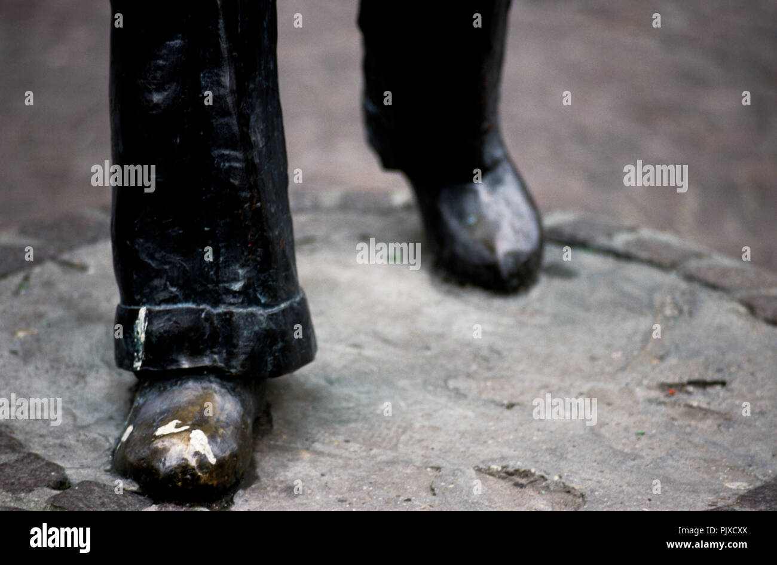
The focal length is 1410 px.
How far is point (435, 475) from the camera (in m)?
1.171
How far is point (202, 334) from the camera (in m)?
1.170
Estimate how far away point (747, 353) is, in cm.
140.8
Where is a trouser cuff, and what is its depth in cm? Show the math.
Location: (215, 338)
Edges: (116, 339), (315, 338)
Size in the image = √((315 − 116)² + (339 − 338)²) = 199 px
Real size ≈ 16.5 cm
Depth = focal length × real size / size in the image = 1410 × 16.5 / 199 = 116.9 cm
